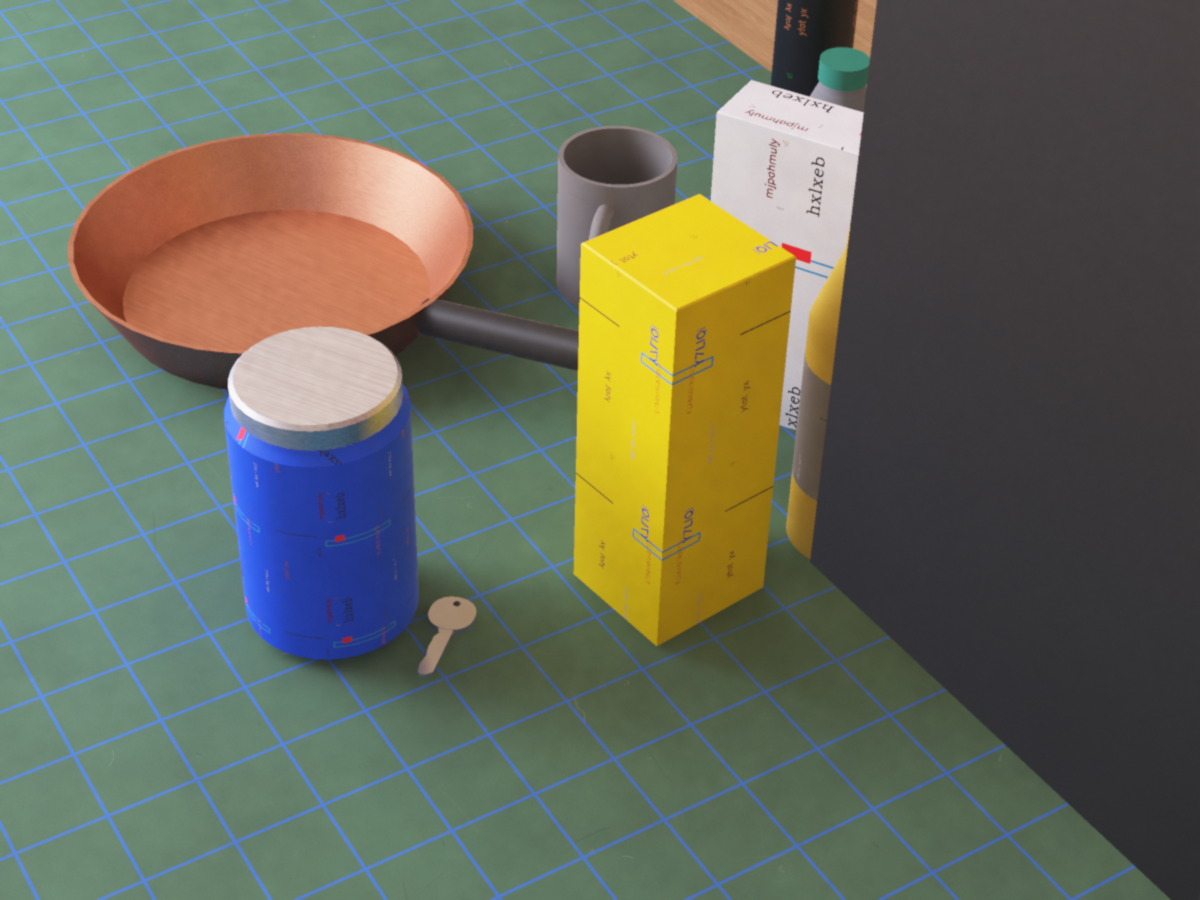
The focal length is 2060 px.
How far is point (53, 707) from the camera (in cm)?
98.8
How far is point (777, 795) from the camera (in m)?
0.956
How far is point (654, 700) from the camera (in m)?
1.001
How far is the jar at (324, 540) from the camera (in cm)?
101.1
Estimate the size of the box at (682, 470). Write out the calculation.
Actual size ≈ 22.0 cm
Opposite edges: (679, 633), (689, 198)
Size in pixels = √((689 − 679)² + (633 − 198)²) = 435 px
